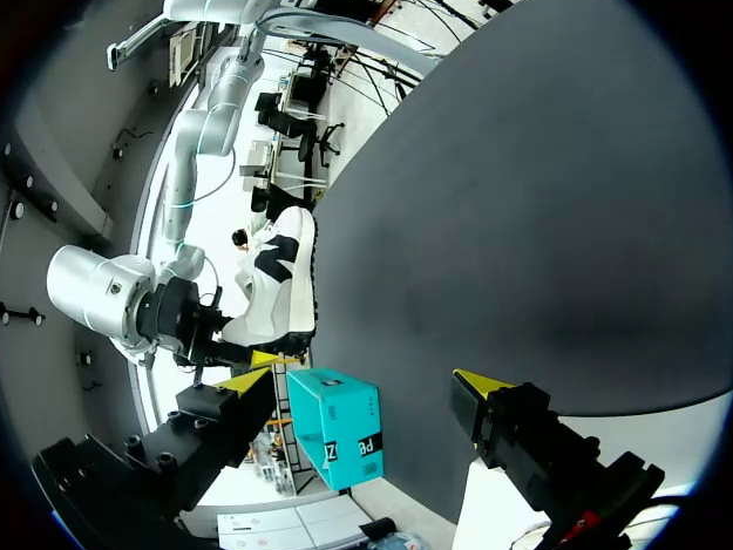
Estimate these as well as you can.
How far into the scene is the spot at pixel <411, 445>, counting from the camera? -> 453 millimeters
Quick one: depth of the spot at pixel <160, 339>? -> 196 millimeters
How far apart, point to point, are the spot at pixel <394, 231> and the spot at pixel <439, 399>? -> 362 millimeters
